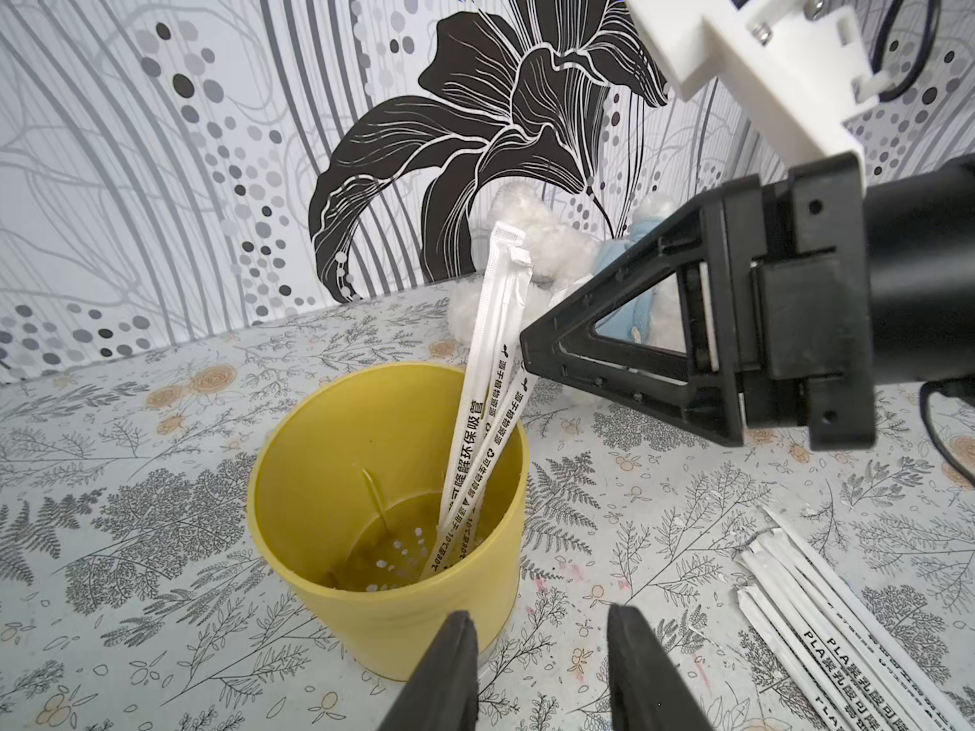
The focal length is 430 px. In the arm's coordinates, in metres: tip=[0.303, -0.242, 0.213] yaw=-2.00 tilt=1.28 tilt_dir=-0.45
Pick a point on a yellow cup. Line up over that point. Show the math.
Yellow cup: pixel (375, 421)
Going straight down, the gripper lands: below the picture
Error right in the picture: about -0.084 m
Error up in the picture: about 0.125 m
Picture right, in the arm's axes = (cos(yaw), sin(yaw)) = (cos(-2.00), sin(-2.00)) = (-0.416, -0.909)
Picture up, in the arm's axes = (-sin(yaw), cos(yaw)) = (0.909, -0.416)
Move = error right * picture right + error up * picture up = -0.084 * (-0.416, -0.909) + 0.125 * (0.909, -0.416) = (0.149, 0.024) m
New position = tip + move = (0.303, -0.242) + (0.149, 0.024) = (0.452, -0.218) m
Length of the move = sqrt(0.149^2 + 0.024^2) = 0.151 m
Lined up before moving (within 0.02 m)? 0.151 >= 0.02, so no
